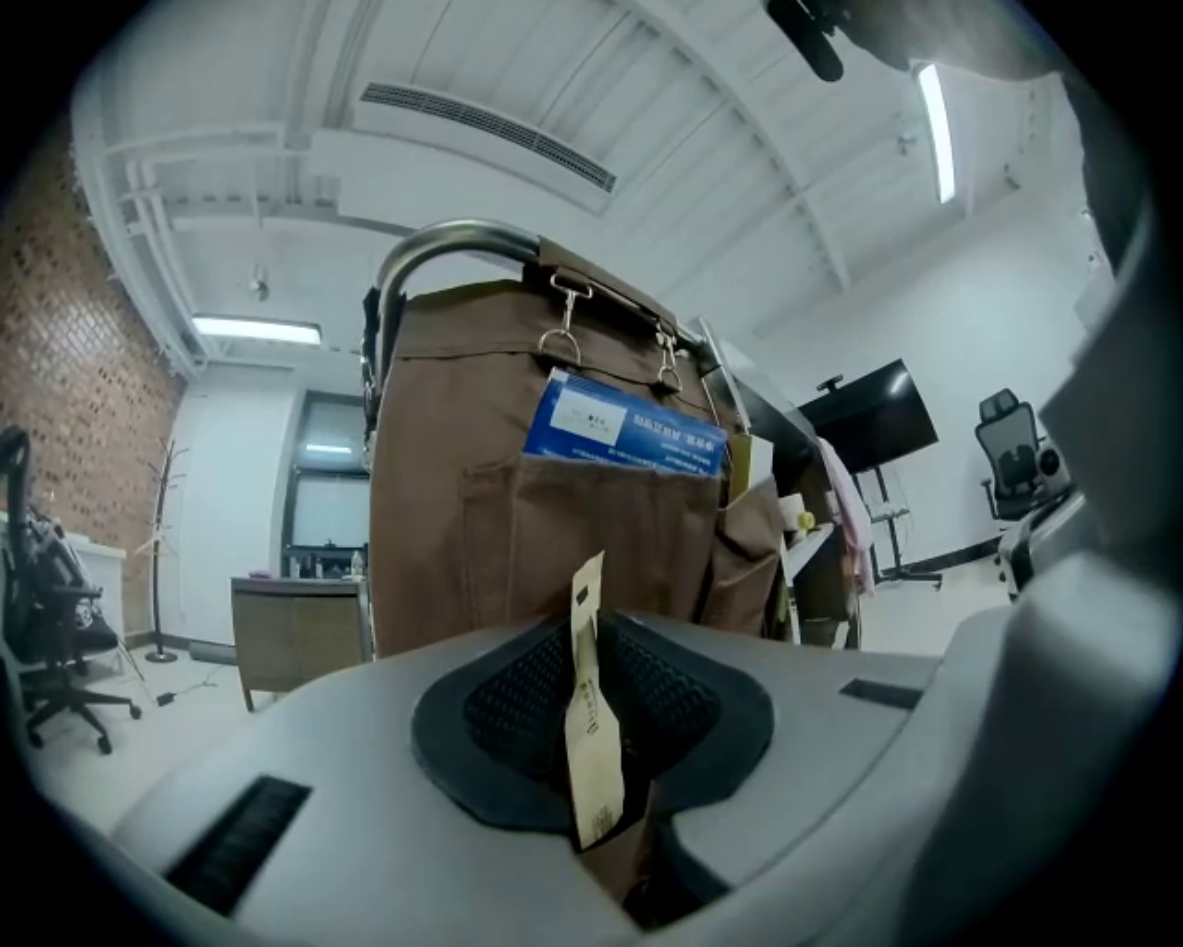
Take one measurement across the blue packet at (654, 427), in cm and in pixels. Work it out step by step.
Real span ≈ 9.5 cm
Edge pixels: (536, 412), (724, 437)
Apparent span = √((724 − 536)² + (437 − 412)²) = 190 px
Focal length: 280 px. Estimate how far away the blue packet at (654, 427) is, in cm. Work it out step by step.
Depth = focal length × real span ÷ apparent span = 280 × 9.5 ÷ 190 = 14.0 cm
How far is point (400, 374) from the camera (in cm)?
14.5
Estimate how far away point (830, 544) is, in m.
0.764
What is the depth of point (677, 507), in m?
0.118
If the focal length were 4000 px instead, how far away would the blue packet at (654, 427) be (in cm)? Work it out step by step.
Depth = focal length × real span ÷ apparent span = 4000 × 9.5 ÷ 190 = 200.0 cm
